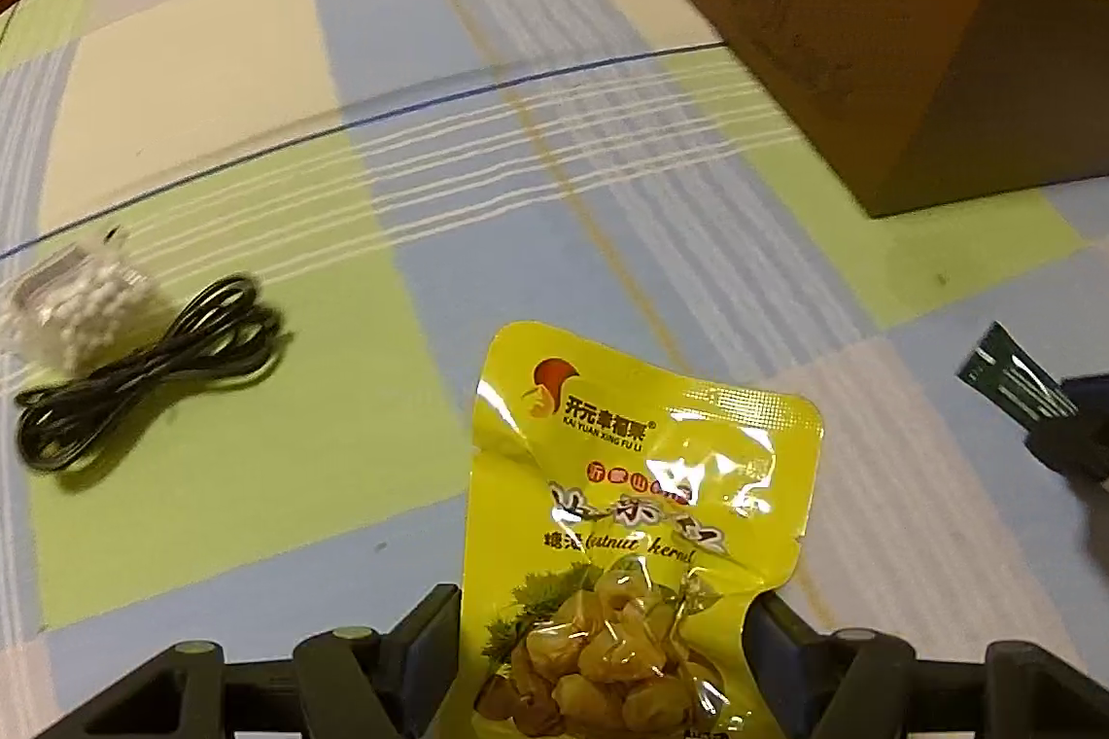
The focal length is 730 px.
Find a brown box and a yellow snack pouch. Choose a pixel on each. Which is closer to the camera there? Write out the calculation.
Brown box: pixel (936, 76), depth: about 20.5 cm
Yellow snack pouch: pixel (639, 497), depth: about 15.4 cm
Comparison: 15.4 < 20.5
Closer to the camera: yellow snack pouch
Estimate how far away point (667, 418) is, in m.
0.16
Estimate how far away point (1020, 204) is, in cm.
29.0
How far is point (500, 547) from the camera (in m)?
0.15
